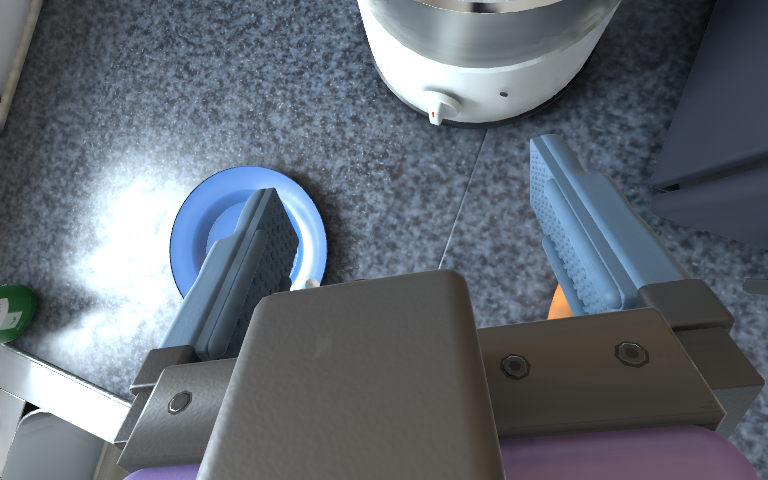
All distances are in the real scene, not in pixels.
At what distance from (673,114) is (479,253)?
0.768ft

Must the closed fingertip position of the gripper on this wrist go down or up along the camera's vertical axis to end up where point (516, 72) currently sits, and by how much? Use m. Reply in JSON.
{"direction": "up", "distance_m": 0.111}

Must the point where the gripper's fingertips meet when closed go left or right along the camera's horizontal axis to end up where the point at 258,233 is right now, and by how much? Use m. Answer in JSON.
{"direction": "left", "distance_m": 0.049}

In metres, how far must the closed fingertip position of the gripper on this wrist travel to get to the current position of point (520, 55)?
0.199

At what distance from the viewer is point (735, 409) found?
2.77 inches

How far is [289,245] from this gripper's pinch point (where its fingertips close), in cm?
4.9

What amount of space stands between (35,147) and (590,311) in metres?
0.670

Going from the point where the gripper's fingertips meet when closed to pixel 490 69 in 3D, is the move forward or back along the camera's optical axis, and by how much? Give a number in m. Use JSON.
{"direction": "forward", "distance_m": 0.150}

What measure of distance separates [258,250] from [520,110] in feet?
1.124

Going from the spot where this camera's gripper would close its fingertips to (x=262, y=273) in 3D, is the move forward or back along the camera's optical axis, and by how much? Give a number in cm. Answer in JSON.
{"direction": "back", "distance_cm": 2.4}

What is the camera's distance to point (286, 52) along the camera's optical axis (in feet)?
1.541

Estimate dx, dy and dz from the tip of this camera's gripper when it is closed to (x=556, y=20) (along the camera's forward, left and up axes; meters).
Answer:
(0.098, -0.101, 0.120)

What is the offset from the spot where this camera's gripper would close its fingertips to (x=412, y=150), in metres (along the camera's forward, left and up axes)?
(0.286, -0.024, 0.080)

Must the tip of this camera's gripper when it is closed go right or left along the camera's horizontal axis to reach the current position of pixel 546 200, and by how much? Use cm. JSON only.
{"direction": "right", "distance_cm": 4.5}

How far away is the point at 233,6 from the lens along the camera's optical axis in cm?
48.2

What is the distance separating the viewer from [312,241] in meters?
0.443

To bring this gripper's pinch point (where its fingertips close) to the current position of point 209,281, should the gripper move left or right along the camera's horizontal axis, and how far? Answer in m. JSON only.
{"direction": "left", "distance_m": 0.058}

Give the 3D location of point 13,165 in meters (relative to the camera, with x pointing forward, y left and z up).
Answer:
(0.528, 0.484, 0.097)

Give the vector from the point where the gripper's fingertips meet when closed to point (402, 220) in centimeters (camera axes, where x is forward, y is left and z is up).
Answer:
(28.6, -1.3, 0.4)

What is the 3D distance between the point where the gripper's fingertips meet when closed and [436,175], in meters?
0.290
